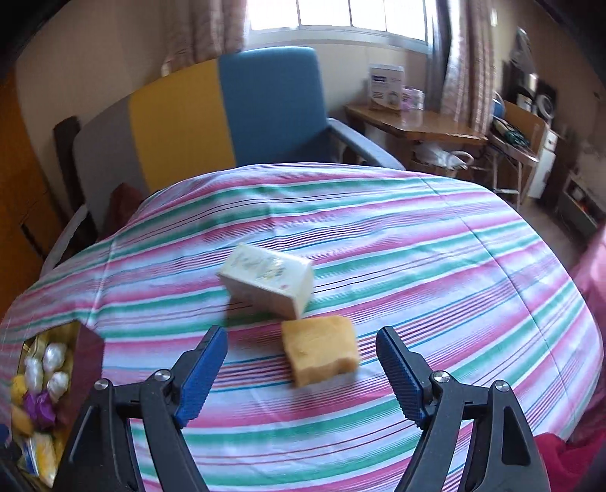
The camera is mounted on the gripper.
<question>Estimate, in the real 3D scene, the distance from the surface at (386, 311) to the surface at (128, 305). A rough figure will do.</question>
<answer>36 cm</answer>
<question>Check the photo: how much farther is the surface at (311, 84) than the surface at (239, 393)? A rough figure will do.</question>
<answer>Just about 47 cm.</answer>
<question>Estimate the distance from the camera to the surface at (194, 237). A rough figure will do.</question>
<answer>It's about 36 cm away.</answer>
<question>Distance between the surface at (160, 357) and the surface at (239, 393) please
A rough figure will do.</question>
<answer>Approximately 11 cm.</answer>
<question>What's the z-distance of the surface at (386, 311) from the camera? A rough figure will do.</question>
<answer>Roughly 25 cm from the viewpoint.</answer>
